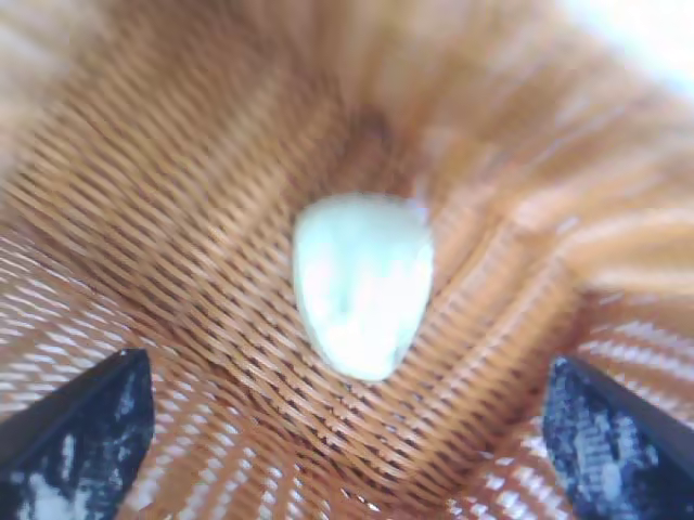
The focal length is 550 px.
Relative to the camera, the point at column 95, row 414 sits at a depth of 97 mm.
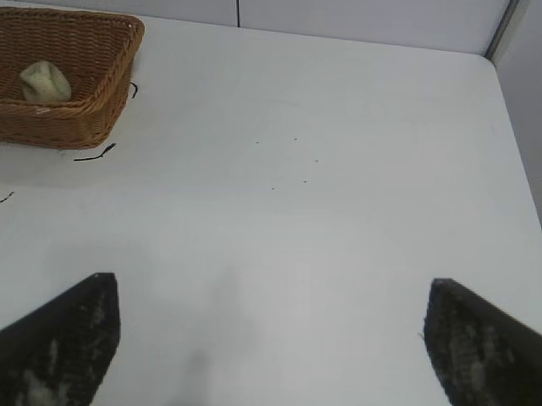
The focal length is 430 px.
Relative to the camera, the basket at column 77, row 127 sits at a depth of 465 mm.
